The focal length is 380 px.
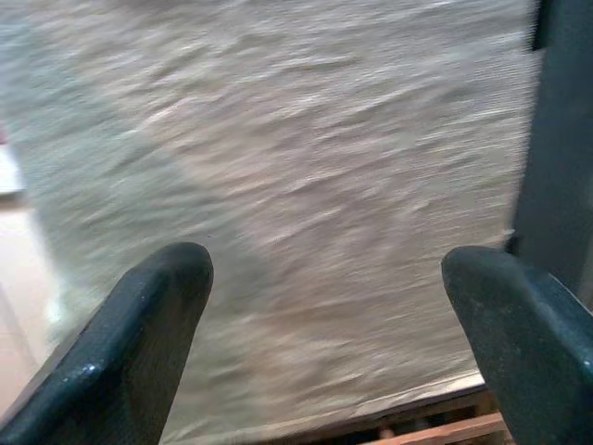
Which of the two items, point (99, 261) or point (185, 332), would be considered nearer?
point (185, 332)

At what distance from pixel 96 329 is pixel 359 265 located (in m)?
0.201

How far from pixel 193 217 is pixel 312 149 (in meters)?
0.080

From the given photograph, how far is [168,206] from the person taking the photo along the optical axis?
218mm

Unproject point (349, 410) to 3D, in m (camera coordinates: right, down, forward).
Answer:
(0.039, 0.148, 0.295)

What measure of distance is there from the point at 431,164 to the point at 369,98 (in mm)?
57

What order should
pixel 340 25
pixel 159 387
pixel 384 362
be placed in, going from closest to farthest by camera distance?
pixel 159 387, pixel 340 25, pixel 384 362

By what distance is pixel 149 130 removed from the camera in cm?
20.3

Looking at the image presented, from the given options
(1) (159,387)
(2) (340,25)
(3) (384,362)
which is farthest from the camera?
(3) (384,362)

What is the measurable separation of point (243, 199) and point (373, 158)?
8.1 centimetres

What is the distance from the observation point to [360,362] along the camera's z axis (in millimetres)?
279

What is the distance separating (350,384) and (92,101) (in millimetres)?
254

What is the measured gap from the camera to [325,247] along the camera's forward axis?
0.786 feet

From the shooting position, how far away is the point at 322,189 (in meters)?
0.226

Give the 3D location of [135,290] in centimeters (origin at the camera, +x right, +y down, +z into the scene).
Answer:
(-3.0, 1.3, 6.8)

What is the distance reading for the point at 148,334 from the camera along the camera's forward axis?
0.065 meters

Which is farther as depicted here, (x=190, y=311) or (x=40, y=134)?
(x=40, y=134)

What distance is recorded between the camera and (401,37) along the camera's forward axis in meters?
0.204

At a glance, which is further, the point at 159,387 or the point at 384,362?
the point at 384,362

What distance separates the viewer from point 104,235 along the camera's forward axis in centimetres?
22.1

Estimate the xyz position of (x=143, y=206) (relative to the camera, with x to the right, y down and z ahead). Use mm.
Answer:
(-90, -8, 217)

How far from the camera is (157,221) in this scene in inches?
8.68

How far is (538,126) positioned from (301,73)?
15.5 cm
